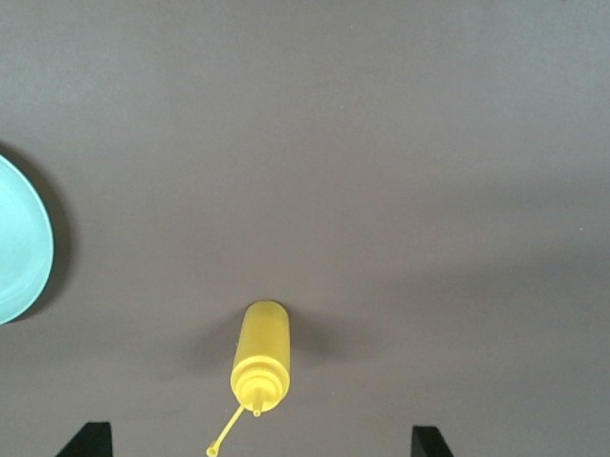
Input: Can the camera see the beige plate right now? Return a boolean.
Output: false
Input: Find the yellow bottle and give the pixel.
Output: (261, 353)
Input: is the camera less than 250 millimetres away from point (294, 29)
Return a boolean.
Output: false
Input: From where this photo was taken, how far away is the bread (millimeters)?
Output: I can't see the bread here.
